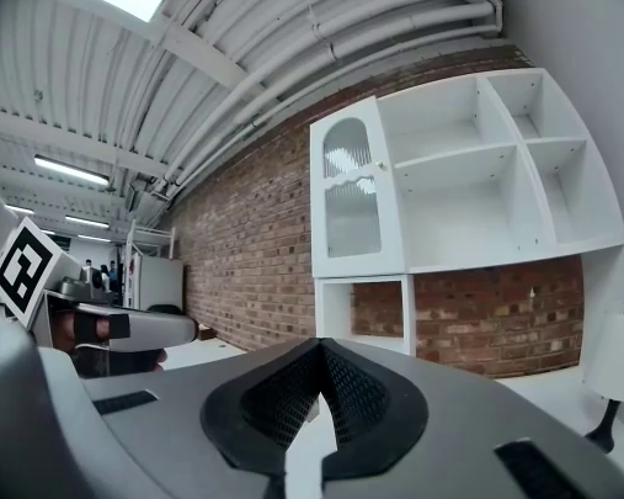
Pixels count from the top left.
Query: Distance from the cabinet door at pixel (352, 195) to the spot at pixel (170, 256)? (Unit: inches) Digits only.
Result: 112.7
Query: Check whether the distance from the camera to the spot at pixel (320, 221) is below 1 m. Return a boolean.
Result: True
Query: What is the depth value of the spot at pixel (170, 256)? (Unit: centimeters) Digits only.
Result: 238.9
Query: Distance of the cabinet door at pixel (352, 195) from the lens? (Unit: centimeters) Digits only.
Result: 57.2
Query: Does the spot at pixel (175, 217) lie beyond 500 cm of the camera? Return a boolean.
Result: False
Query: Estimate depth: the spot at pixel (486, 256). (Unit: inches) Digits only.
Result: 19.4
